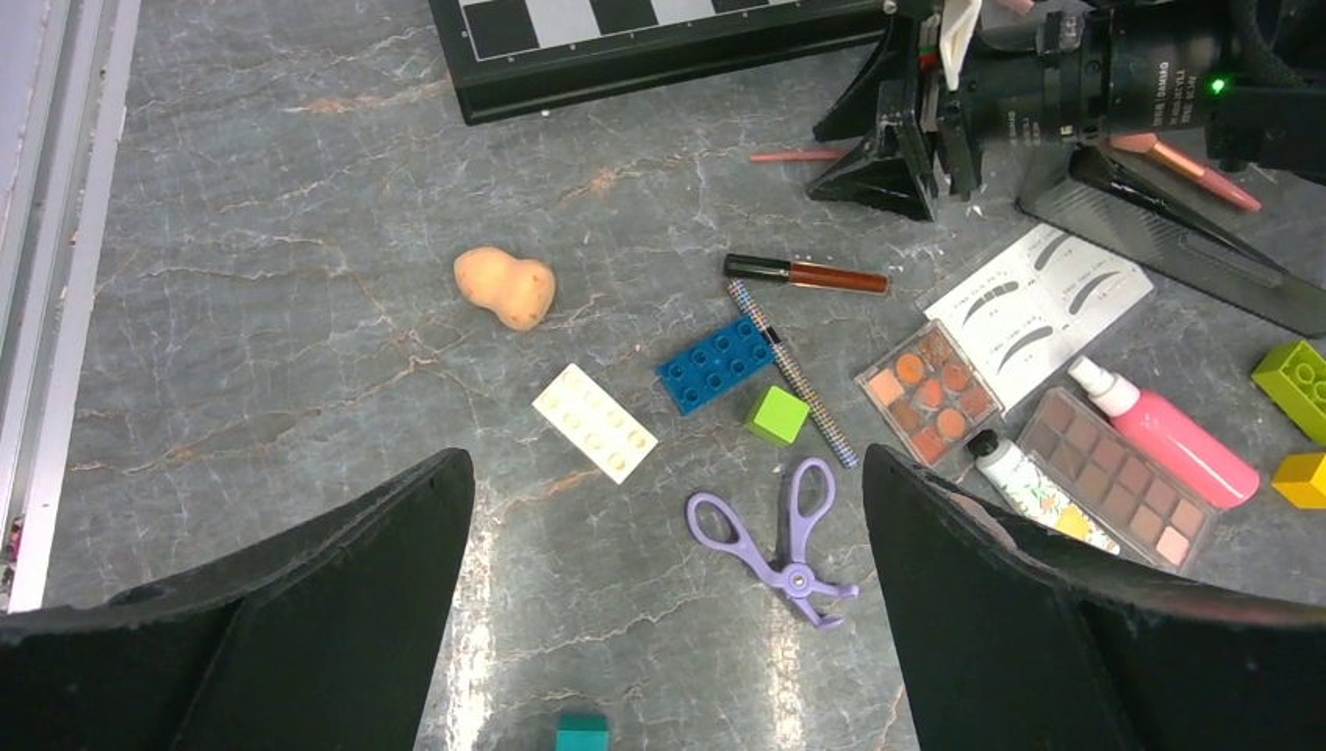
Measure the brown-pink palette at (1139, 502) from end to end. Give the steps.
Physical span ≈ 13.1 cm
Edges: (1034, 416), (1196, 550)
Span in the image = √((1196 - 1034)² + (550 - 416)²) = 210 px
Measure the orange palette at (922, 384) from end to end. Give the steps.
Physical span ≈ 6.9 cm
Edges: (896, 349), (965, 441)
Span in the image = √((965 - 896)² + (441 - 349)²) = 115 px
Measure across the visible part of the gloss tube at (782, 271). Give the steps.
Physical span ≈ 10.3 cm
Edges: (723, 264), (889, 284)
Span in the image = √((889 - 723)² + (284 - 264)²) = 167 px
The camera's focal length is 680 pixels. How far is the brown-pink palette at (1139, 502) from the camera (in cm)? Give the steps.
Depth = focal length · physical span / span in the image = 680 · 13.1 / 210 = 42.4 cm
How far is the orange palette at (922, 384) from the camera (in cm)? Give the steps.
Depth = focal length · physical span / span in the image = 680 · 6.9 / 115 = 40.8 cm
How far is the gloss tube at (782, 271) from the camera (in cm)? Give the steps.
Depth = focal length · physical span / span in the image = 680 · 10.3 / 167 = 41.9 cm
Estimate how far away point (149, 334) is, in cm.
35.3
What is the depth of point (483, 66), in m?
0.370
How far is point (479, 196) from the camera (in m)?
0.394
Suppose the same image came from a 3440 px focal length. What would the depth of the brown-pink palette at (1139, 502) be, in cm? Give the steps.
Depth = focal length · physical span / span in the image = 3440 · 13.1 / 210 = 214.6 cm
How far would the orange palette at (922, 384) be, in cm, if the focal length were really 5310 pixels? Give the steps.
Depth = focal length · physical span / span in the image = 5310 · 6.9 / 115 = 318.6 cm
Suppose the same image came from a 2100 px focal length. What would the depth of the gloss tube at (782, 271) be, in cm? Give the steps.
Depth = focal length · physical span / span in the image = 2100 · 10.3 / 167 = 129.5 cm
